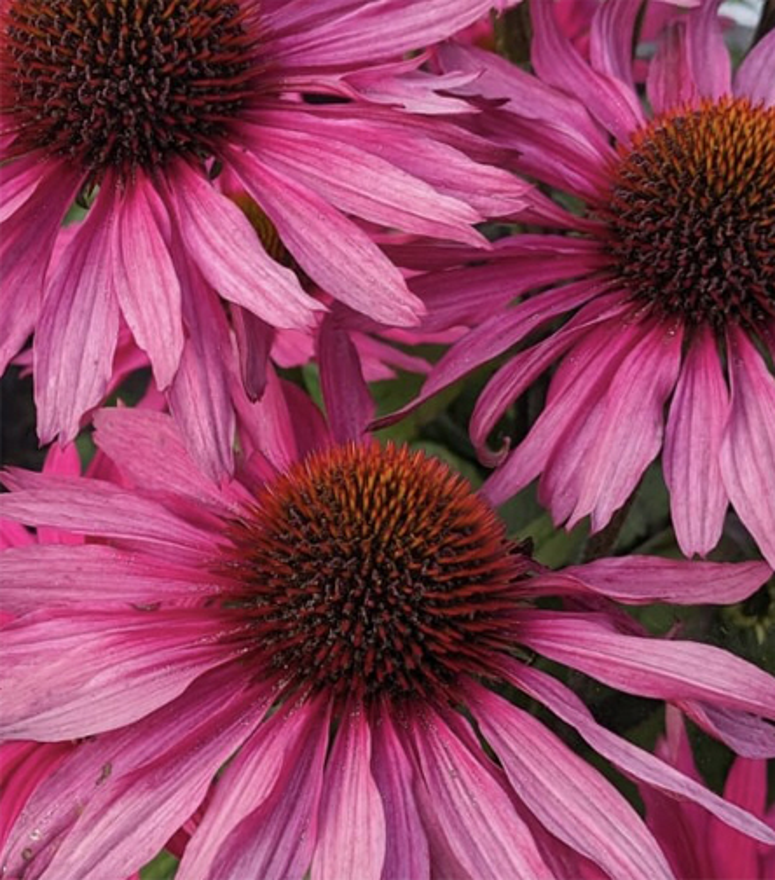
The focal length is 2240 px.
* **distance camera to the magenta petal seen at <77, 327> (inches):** 11.0
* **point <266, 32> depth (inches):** 12.3
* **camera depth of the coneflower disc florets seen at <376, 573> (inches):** 11.3
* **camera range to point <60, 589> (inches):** 11.0
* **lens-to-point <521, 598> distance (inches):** 11.6
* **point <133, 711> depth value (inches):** 10.4
